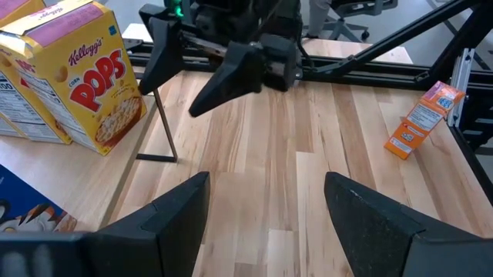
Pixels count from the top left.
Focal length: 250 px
[request] Sorting detections by x descending, would the blue cereal box @ x=31, y=214 come after or before an object sitting exactly at the image centre?
[reply] After
[request] Which side border of the image, left or right, has less space between it and the carton @ x=62, y=46?
[reply] Left
